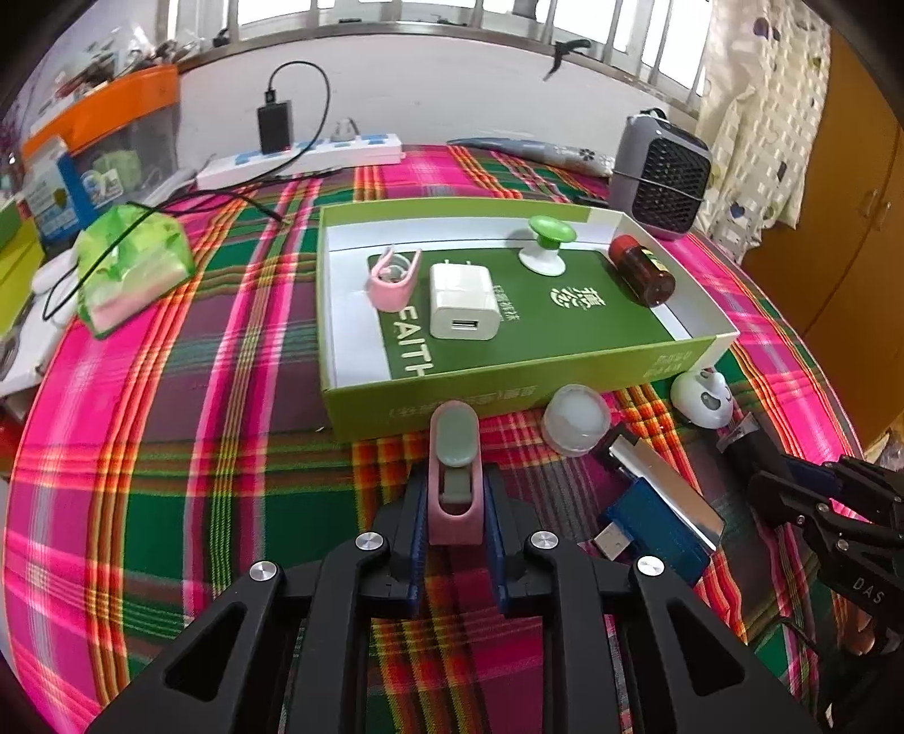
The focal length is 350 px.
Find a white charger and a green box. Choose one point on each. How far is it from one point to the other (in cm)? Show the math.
White charger: pixel (463, 299), depth: about 16.2 cm
Green box: pixel (372, 398), depth: about 11.5 cm
Gap across the image: about 5.6 cm
Depth gap = 16.2 - 11.5 = 4.7 cm
Total distance = sqrt(gap across the image^2 + depth gap^2) = sqrt(5.6^2 + 4.7^2) = 7.3 cm
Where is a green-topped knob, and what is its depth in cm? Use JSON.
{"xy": [551, 230], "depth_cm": 20.2}
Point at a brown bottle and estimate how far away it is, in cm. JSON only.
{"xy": [635, 263], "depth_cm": 21.0}
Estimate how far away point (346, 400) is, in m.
0.112
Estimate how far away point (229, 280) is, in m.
0.190
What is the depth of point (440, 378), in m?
0.115
